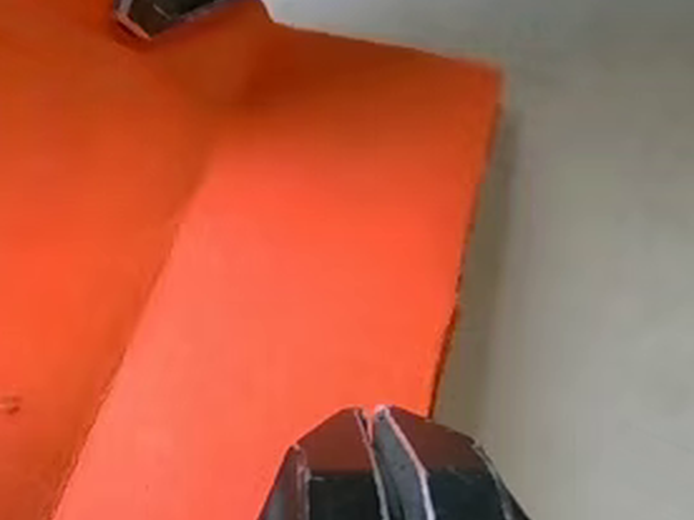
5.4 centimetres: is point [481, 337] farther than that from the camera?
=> yes
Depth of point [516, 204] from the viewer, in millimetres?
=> It's 141 millimetres away.
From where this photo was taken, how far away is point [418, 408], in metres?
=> I'd say 0.110 metres.
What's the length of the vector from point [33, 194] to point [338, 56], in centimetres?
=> roughly 4.8 centimetres
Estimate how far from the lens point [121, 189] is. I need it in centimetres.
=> About 12.8 centimetres from the camera.
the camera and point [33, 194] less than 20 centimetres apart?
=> yes
